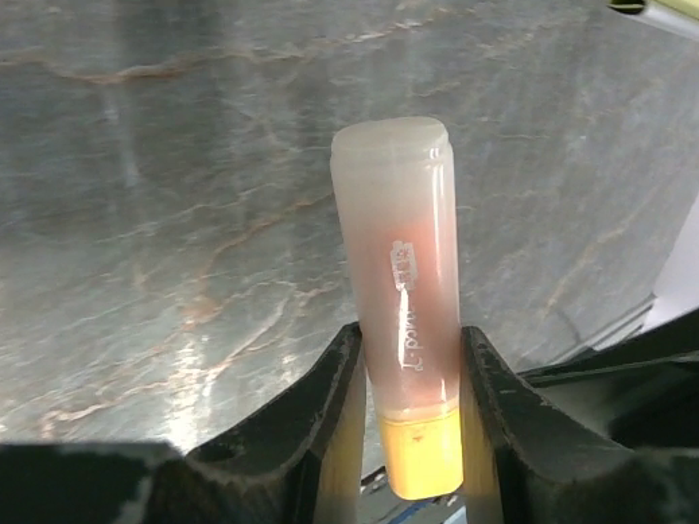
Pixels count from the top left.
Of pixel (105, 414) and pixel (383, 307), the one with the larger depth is pixel (105, 414).
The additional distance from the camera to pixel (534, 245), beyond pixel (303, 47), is 176 millimetres.
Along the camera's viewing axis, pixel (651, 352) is 195 millimetres out.
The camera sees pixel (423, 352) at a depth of 129 millimetres.
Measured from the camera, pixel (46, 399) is 156 millimetres away.
